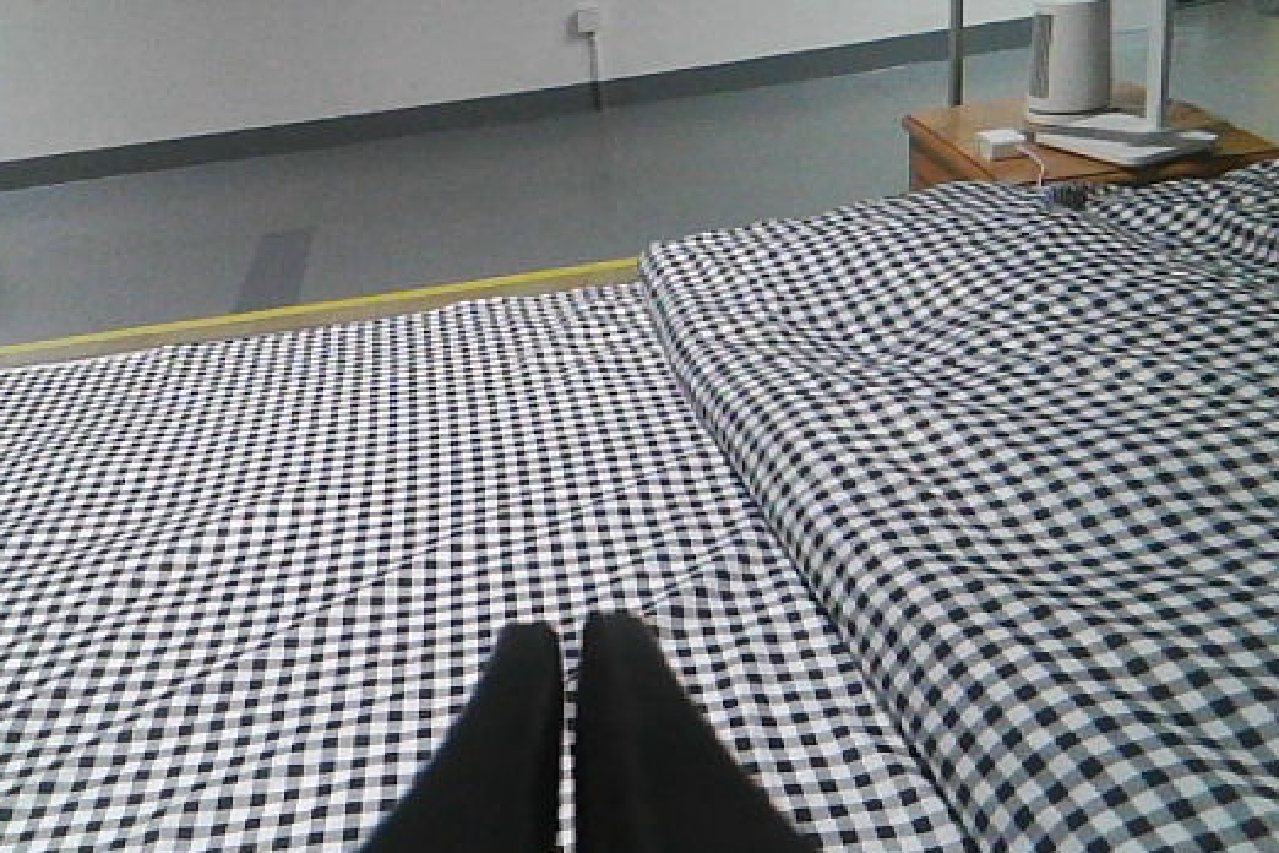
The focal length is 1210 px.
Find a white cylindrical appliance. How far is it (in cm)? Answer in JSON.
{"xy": [1069, 55], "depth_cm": 189.1}
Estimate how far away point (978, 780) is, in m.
0.645
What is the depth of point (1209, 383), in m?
0.922
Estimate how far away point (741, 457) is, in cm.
103.0
